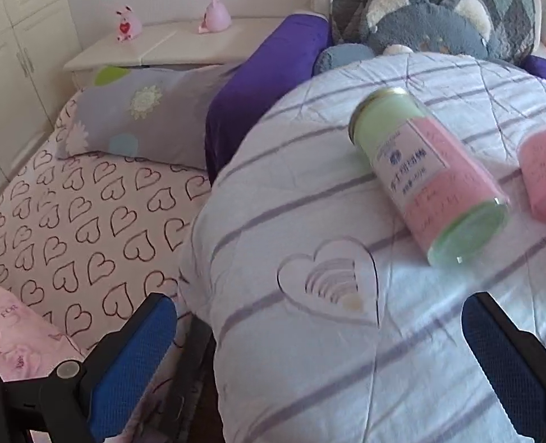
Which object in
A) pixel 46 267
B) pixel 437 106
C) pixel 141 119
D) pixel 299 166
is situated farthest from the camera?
pixel 141 119

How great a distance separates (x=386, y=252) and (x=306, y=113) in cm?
17.7

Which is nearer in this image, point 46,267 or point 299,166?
point 299,166

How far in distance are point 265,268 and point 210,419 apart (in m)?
0.530

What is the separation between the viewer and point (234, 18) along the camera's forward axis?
1237 mm

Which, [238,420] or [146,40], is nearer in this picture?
[238,420]

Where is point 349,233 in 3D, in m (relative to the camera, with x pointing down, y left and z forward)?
(0.009, -0.053, 0.237)

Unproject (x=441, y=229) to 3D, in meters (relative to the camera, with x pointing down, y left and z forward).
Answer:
(0.006, -0.095, 0.180)

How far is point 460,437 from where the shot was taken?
0.464 feet

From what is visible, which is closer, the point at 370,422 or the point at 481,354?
the point at 481,354

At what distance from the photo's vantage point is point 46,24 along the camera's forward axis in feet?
4.157

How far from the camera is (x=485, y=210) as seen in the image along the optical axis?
0.561 feet

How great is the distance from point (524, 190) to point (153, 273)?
2.342ft

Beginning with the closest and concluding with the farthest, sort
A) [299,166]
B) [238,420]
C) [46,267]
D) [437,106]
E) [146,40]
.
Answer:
[238,420] → [299,166] → [437,106] → [46,267] → [146,40]

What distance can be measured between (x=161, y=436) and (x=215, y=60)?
3.373 ft

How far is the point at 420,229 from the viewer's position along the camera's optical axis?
0.644 ft

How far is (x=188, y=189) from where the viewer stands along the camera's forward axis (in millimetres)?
889

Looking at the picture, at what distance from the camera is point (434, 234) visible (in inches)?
7.27

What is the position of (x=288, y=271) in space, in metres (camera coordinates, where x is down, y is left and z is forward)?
(0.033, -0.010, 0.223)

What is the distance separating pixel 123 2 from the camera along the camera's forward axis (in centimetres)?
129.2

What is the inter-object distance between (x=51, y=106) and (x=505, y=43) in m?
2.031

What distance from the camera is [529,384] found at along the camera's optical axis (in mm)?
59

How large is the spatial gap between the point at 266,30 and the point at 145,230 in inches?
32.32
